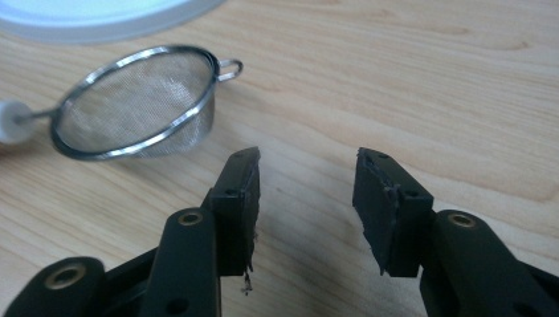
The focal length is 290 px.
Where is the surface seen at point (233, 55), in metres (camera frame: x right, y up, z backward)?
(-0.027, 0.062, -0.172)

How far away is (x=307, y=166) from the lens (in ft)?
0.431

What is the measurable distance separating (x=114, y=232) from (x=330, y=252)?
87mm

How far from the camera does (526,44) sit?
17.5 centimetres

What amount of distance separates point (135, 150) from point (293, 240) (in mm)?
68

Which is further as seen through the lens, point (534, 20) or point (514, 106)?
point (534, 20)

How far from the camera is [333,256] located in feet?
0.362

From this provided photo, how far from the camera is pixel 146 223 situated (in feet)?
0.385

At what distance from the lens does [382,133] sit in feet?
0.463

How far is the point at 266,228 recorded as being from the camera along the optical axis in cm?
11.6

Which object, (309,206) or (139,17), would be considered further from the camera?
(139,17)

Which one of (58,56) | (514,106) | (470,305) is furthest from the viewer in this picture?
(58,56)

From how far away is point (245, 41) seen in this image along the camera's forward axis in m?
0.178

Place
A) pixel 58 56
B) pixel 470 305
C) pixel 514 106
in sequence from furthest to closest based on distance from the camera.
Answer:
pixel 58 56
pixel 514 106
pixel 470 305

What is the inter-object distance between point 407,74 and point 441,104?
25mm

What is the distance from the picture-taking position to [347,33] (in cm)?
18.1

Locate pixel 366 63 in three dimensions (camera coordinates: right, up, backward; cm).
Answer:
(5.0, 5.5, -16.7)

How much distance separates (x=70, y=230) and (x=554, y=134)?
0.733 ft

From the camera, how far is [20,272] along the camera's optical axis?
0.107 meters

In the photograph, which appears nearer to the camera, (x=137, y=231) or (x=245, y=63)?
(x=137, y=231)

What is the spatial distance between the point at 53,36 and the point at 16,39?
0.096 feet

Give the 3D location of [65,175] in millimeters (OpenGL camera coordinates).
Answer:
(-97, -8, -129)

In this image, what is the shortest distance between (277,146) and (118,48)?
0.403 feet
